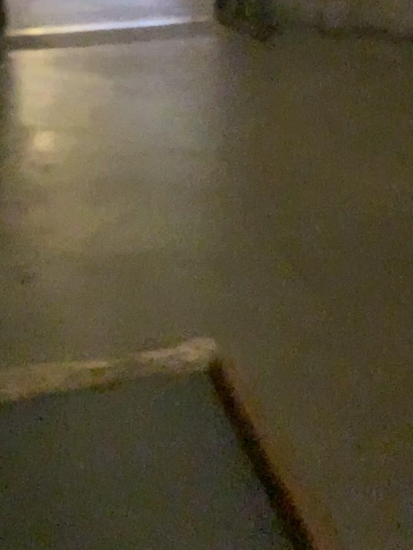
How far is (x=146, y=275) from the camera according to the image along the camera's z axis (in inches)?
108

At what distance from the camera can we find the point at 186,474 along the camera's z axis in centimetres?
184

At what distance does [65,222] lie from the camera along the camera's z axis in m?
3.09

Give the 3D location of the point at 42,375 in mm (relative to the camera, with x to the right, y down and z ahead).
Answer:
(-416, 252, 2208)

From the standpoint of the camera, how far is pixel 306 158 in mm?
3619

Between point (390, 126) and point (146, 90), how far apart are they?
1347 mm

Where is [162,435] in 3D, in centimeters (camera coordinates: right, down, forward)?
(-10, 36, 198)

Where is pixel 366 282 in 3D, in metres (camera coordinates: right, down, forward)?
(0.49, 0.02, 2.67)

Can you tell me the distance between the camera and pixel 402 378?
2.23m

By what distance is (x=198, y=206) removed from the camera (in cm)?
321

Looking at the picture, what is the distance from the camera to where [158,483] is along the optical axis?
5.97 ft

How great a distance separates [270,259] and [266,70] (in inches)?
91.9

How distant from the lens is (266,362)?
2305 mm

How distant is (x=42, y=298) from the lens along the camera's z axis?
2615 mm
